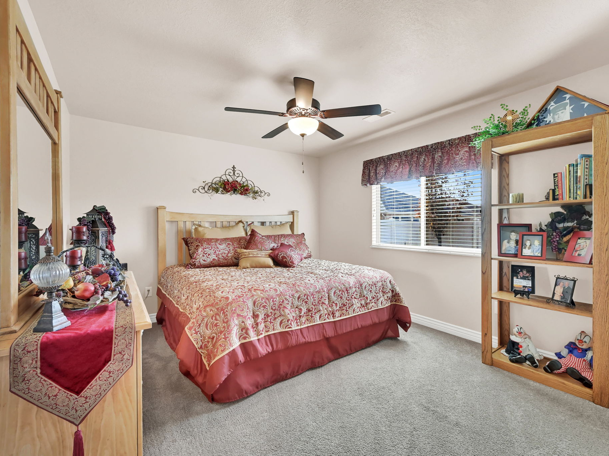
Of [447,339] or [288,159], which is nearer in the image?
[447,339]

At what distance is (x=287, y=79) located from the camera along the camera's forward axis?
2.44 metres

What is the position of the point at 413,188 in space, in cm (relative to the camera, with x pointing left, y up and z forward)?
(-142, 51, 375)

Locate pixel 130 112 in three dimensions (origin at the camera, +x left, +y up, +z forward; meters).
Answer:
(1.88, 1.26, 3.17)

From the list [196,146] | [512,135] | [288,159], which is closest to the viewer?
[512,135]

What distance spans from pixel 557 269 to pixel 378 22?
2486 mm

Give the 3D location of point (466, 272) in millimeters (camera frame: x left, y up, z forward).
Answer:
(-1750, -480, 3102)

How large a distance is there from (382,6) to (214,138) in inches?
117

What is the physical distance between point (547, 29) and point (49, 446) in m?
3.32

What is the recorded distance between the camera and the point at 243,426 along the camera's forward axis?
1.79m

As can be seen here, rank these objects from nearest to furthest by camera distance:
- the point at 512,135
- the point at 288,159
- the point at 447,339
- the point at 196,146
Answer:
the point at 512,135, the point at 447,339, the point at 196,146, the point at 288,159

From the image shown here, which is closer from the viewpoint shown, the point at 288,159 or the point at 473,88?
the point at 473,88

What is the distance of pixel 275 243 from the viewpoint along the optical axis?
3867 mm

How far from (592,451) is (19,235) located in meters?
3.06

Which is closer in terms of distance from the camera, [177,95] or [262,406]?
[262,406]

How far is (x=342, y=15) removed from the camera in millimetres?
1714

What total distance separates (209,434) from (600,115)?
326 centimetres

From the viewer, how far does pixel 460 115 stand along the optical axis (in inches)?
123

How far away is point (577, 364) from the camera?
85.8 inches

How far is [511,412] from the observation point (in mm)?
1877

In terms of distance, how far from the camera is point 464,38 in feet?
6.27

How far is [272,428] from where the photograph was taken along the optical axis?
5.81 ft

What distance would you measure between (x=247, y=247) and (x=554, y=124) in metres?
3.22
